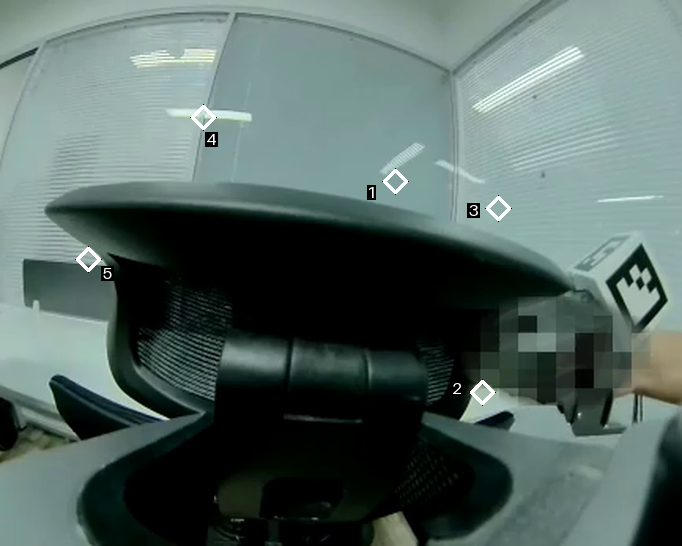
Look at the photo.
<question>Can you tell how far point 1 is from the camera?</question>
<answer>About 44.1 inches.</answer>
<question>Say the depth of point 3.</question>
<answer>Point 3 sits about 38.0 inches away.</answer>
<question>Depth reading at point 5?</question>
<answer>Close to 27.0 inches.</answer>
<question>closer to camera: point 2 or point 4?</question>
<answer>Looks like point 2.</answer>
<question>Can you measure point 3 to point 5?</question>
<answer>roughly 70.3 inches</answer>
